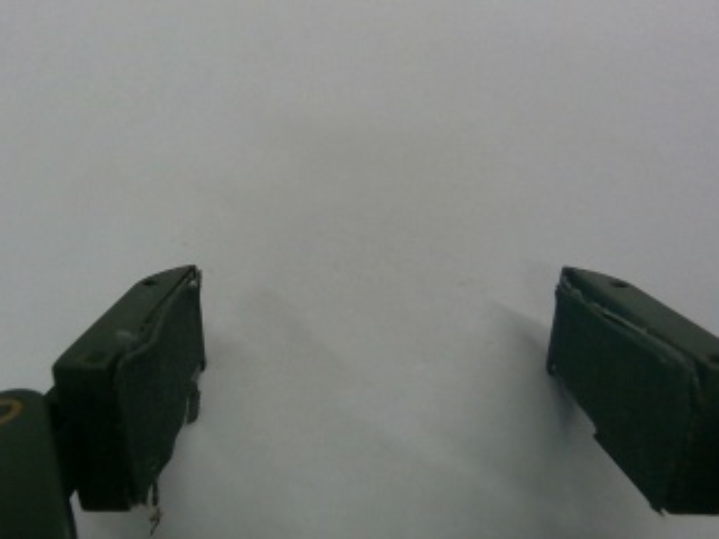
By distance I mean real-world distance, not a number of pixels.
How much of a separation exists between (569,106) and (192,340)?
134 mm

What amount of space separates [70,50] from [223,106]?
0.058 metres

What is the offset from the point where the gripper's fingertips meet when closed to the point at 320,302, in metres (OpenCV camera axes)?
(-0.013, 0.002, 0.007)

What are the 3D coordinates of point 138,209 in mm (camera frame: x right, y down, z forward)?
(-59, -16, 127)

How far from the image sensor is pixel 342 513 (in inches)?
3.89

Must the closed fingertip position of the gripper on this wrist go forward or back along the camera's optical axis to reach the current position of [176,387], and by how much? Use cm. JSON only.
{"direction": "back", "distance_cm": 3.5}

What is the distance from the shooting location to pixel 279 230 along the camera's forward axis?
127 mm

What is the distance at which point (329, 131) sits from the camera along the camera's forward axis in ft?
0.472

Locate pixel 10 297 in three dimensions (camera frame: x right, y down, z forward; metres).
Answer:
(-0.084, 0.007, 0.113)

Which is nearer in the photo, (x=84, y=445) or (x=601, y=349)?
(x=84, y=445)

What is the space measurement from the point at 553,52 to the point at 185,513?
6.81 inches

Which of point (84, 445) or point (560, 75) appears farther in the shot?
point (560, 75)

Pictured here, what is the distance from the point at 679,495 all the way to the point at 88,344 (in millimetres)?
82

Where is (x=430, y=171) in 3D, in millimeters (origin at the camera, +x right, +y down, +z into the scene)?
(20, -28, 140)

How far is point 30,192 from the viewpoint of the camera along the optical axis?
0.417 feet

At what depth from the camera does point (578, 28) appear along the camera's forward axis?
0.572 ft

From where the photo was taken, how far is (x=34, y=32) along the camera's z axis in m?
0.156

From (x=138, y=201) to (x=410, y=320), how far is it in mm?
78

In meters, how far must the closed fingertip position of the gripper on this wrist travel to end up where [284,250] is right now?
0.028

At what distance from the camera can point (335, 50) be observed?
0.160 meters

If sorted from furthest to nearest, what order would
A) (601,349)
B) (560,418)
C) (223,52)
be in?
(223,52), (560,418), (601,349)

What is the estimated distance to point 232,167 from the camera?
13.6 centimetres

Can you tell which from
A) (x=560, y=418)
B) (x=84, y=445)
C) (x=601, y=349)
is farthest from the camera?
(x=560, y=418)

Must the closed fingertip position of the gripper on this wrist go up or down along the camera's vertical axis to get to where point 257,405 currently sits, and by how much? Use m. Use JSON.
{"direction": "down", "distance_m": 0.024}

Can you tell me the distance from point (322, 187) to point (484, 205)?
4.5 cm

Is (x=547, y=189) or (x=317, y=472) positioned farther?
(x=547, y=189)

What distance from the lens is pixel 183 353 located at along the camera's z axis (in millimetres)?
82
